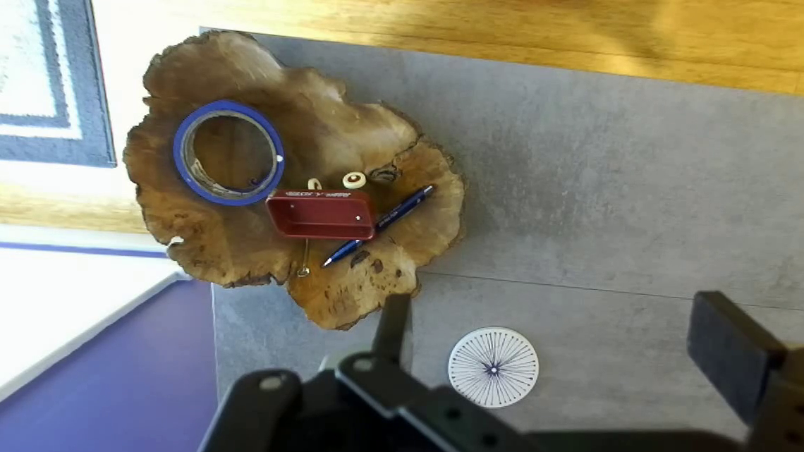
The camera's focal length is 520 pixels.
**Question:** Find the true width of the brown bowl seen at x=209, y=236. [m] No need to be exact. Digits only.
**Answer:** 0.30

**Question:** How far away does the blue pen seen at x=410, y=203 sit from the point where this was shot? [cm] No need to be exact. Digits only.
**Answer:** 50

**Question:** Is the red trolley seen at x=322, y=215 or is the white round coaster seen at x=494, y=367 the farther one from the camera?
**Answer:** white round coaster

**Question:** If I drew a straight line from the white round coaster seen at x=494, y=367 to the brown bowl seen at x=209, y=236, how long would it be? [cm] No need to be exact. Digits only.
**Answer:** 34

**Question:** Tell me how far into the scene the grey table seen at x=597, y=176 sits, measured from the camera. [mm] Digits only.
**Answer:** 533

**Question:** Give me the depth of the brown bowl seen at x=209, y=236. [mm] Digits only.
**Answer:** 506

